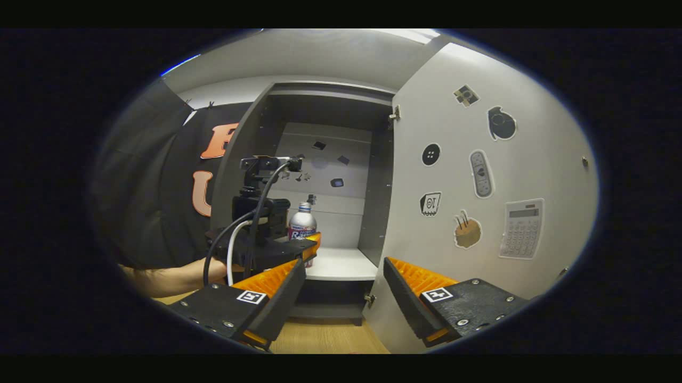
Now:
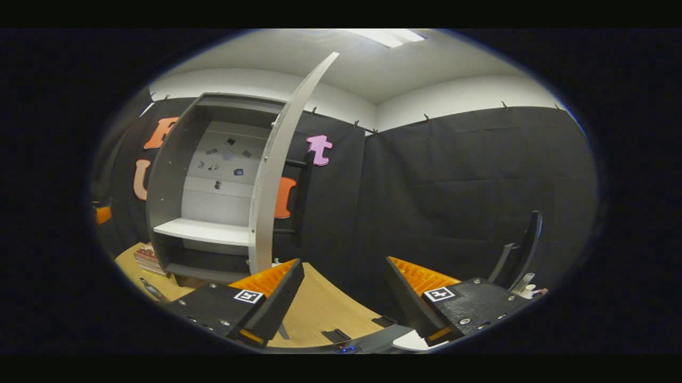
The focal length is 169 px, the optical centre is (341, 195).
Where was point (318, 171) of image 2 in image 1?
hidden
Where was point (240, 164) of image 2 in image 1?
[337, 172]
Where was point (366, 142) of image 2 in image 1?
hidden
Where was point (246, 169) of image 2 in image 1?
[347, 179]
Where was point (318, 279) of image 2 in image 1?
hidden
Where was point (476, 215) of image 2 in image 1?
out of view
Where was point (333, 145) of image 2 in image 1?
hidden
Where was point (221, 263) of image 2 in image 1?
[314, 292]
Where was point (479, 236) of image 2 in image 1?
out of view
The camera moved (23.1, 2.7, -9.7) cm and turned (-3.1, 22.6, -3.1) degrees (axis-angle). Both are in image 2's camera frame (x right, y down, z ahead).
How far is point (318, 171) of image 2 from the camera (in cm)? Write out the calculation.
Same point in image 1: hidden, so can't triangulate
Depth by eye ≈ 118.9 cm
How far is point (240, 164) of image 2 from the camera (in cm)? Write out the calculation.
Same point in image 1: (337, 172)
Lens distortion: too large to triangulate
Depth by eye ≈ 70.7 cm
